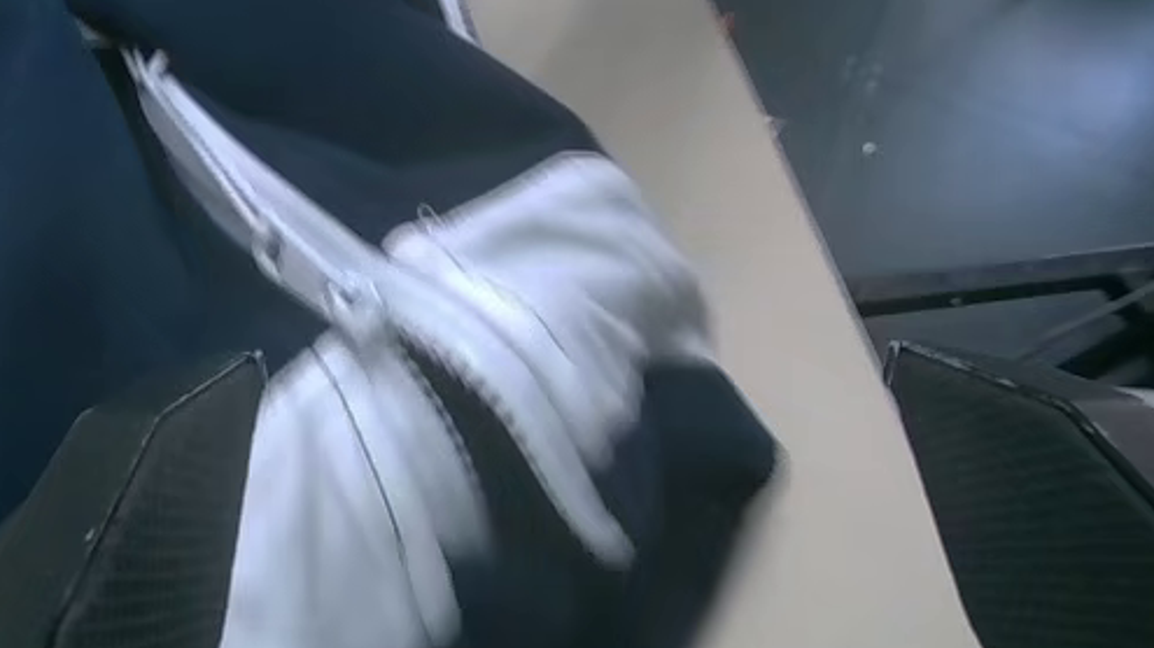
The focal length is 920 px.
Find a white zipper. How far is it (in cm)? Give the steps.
Pixel: (376, 299)
Edges: (350, 338), (409, 269)
Size in the image = sqrt((409 - 350)**2 + (338 - 269)**2) = 91 px
Actual size ~ 1.7 cm
Depth = focal length * actual size / size in the image = 920 * 1.7 / 91 = 17.2 cm
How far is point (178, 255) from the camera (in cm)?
19.6
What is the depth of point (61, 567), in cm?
6.1
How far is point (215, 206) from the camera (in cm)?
19.8
